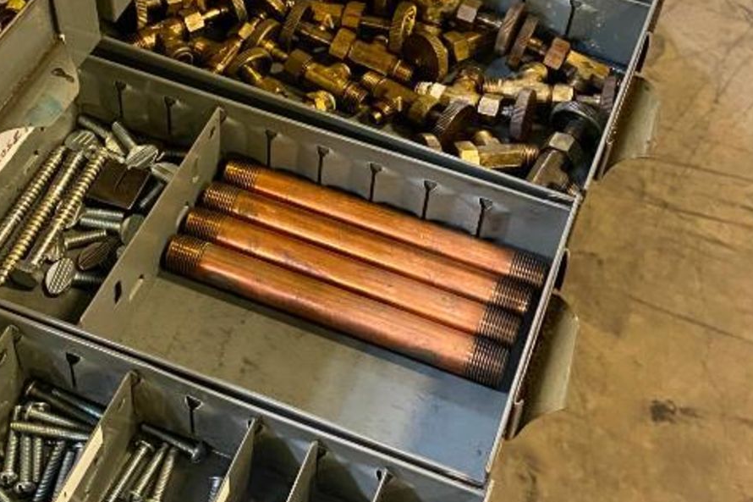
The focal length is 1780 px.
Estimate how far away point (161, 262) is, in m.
0.796
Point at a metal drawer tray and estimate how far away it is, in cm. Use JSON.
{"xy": [275, 338], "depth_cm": 78.3}
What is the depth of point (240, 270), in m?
0.787
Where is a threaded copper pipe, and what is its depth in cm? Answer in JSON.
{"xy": [338, 308], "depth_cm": 78.0}
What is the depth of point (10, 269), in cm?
75.8
